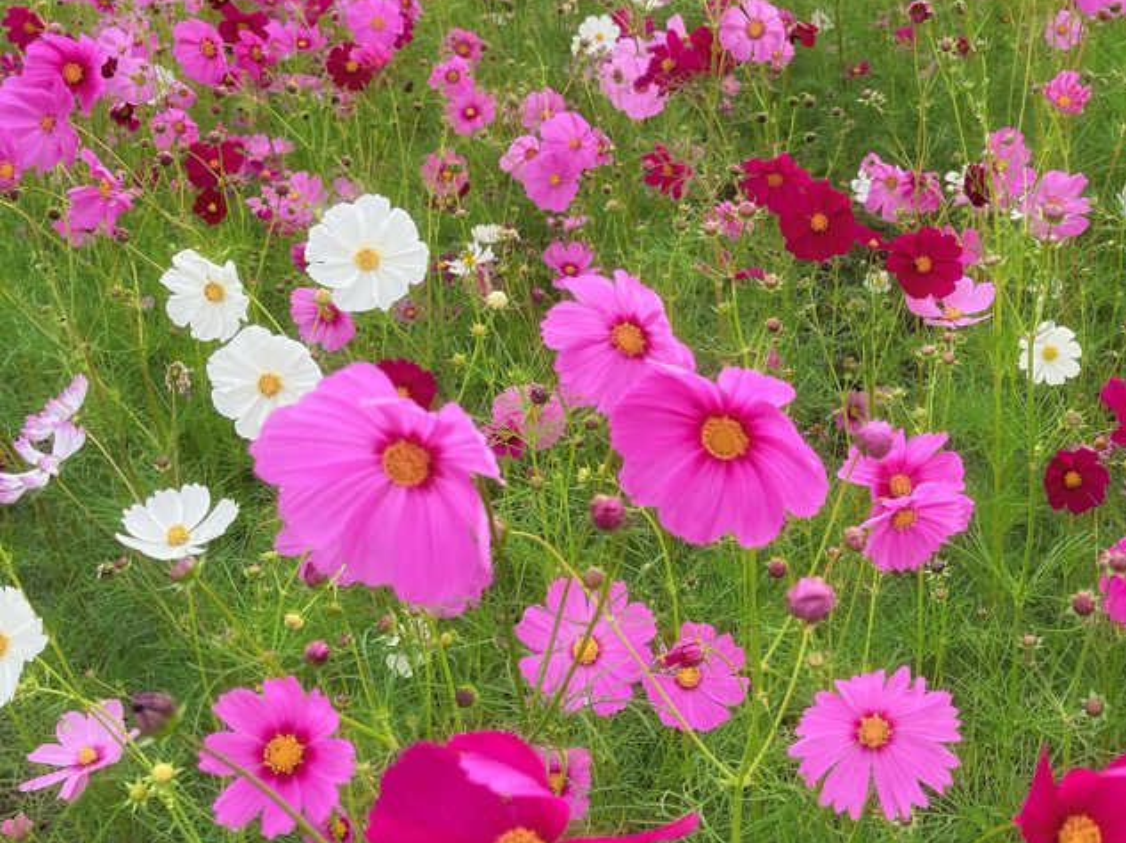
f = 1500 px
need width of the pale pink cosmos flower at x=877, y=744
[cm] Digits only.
7.0
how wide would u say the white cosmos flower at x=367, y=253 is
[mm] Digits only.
60
